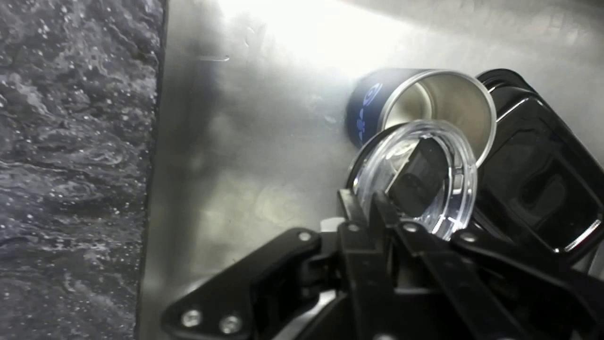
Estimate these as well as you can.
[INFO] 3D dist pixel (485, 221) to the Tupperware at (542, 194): 58 mm
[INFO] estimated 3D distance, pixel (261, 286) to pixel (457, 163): 156 mm
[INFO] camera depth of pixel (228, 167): 340 mm
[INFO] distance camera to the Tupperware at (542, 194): 327 mm
